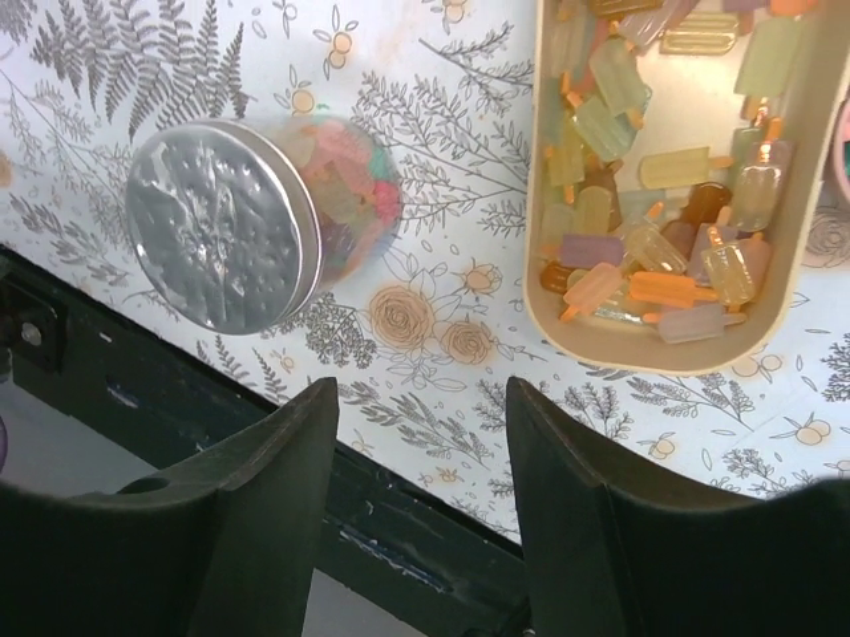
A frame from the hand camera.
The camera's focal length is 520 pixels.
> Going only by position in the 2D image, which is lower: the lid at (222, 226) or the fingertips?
the fingertips
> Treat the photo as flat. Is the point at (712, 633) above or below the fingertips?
below
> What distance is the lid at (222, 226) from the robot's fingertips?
~4.3 in
